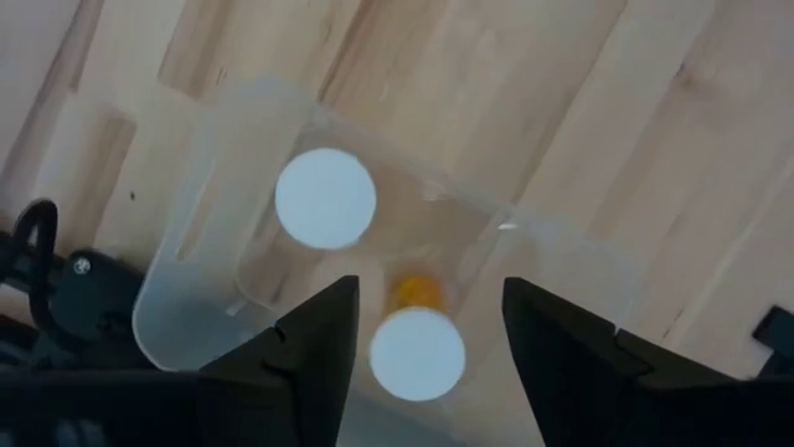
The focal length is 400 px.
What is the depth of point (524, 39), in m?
0.234
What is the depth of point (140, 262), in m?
0.257
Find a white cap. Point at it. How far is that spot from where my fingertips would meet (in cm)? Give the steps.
Where the fingertips would meet: at (437, 297), depth ~ 11.0 cm
White cap: at (417, 349), depth ~ 17.8 cm
Forward = object depth - fingertip depth = 17.8 - 11.0 = 6.8 cm
Right of the fingertips ~ -0.2 cm
Down from the fingertips ~ 3.5 cm
Distance = sqrt(forward**2 + right**2 + down**2) = sqrt(6.8**2 + (-0.2)**2 + 3.5**2) = 7.7 cm
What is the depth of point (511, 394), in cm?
26.8
